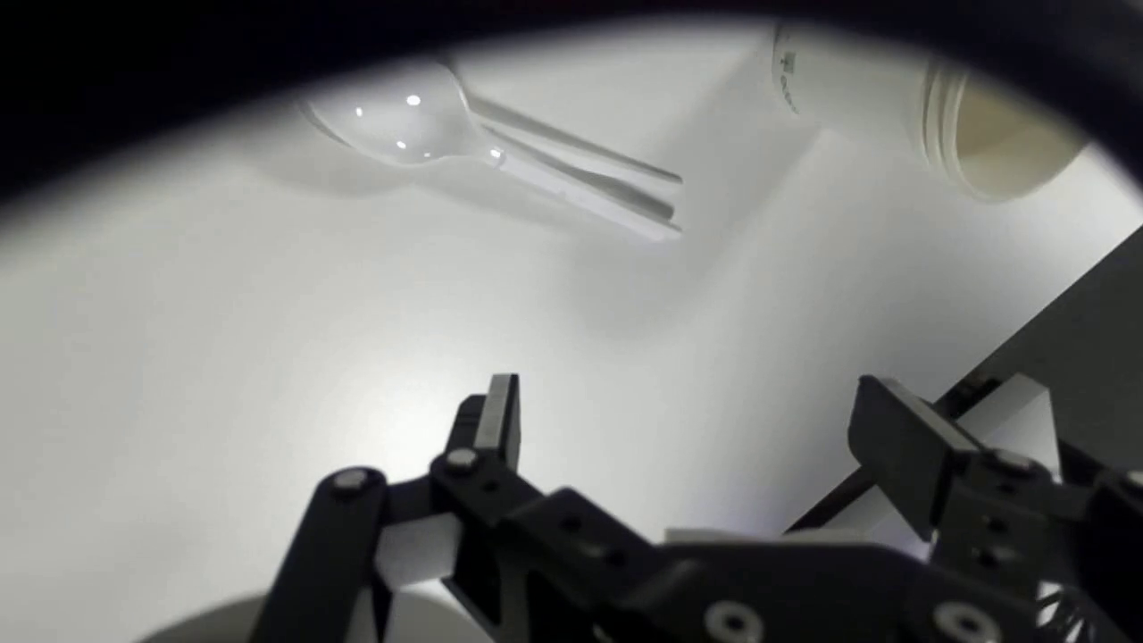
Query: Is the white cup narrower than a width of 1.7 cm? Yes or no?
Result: No
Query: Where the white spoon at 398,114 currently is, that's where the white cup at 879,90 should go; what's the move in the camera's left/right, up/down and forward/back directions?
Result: Left: 16.4 cm, down: 0.2 cm, forward: 1.9 cm
